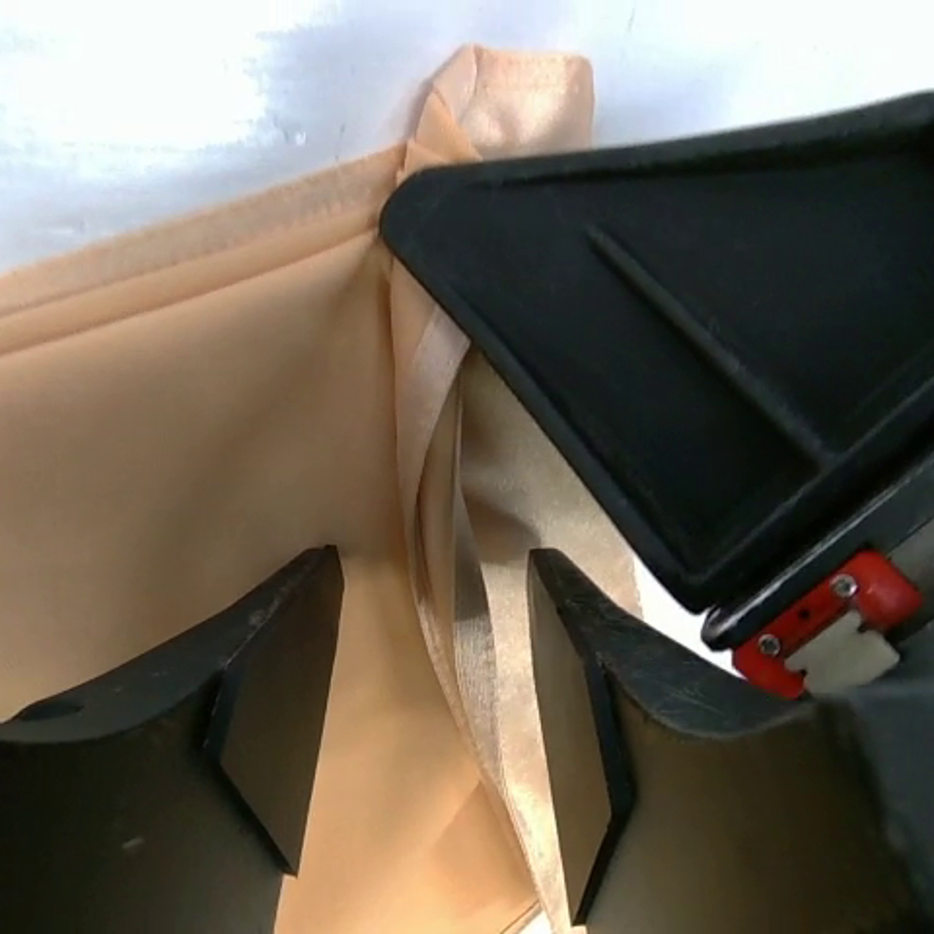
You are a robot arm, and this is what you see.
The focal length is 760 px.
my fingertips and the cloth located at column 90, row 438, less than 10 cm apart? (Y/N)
Y.
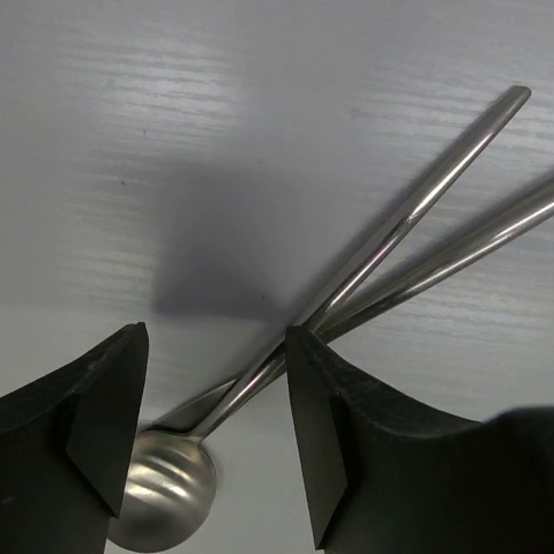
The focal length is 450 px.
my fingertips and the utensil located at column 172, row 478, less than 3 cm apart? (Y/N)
N.
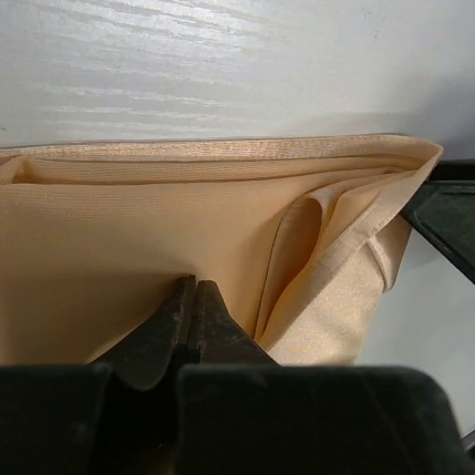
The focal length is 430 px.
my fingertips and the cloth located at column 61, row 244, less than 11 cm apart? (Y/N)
Y.
